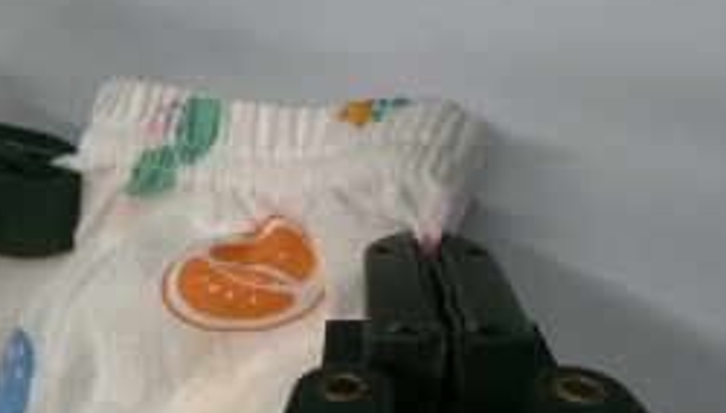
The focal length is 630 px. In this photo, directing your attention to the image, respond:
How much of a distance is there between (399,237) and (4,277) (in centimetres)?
10.4

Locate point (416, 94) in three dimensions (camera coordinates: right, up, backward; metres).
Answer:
(0.013, 0.026, -0.150)

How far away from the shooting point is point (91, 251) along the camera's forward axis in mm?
136

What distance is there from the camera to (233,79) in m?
0.177

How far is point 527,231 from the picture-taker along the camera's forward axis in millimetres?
123

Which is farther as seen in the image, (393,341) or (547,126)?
(547,126)

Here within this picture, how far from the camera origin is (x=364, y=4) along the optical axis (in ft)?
0.567

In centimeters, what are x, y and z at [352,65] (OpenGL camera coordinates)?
(-0.3, 3.6, -16.3)

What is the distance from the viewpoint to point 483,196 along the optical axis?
0.122 metres

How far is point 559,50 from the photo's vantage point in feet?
0.465

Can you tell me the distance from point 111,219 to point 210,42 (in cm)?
7.4

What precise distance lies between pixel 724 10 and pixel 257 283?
11.0 centimetres

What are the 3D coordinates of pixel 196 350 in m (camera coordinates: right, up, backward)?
(-0.028, -0.025, -0.106)

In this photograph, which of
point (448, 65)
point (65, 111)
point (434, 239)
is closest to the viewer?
point (434, 239)

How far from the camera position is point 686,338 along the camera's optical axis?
0.336 feet

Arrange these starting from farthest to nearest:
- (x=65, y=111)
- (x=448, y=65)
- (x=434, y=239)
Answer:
(x=65, y=111) > (x=448, y=65) > (x=434, y=239)

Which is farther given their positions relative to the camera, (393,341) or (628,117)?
(628,117)

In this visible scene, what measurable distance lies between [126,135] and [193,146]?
0.016 meters

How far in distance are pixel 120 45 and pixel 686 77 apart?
165mm

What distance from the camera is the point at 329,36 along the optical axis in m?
0.172

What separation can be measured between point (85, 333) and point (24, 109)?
0.123 m

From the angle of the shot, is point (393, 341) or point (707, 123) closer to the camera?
point (393, 341)

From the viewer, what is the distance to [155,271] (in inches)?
4.86
